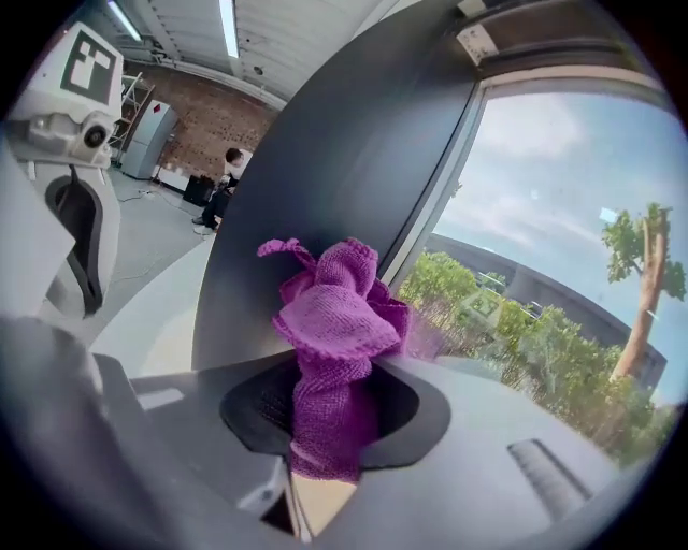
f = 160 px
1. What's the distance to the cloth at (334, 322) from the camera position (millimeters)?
69
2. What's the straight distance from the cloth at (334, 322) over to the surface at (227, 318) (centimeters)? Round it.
9
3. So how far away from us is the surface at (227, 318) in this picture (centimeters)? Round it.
10
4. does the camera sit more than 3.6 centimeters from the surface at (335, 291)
Yes.
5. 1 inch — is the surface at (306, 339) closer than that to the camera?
No.
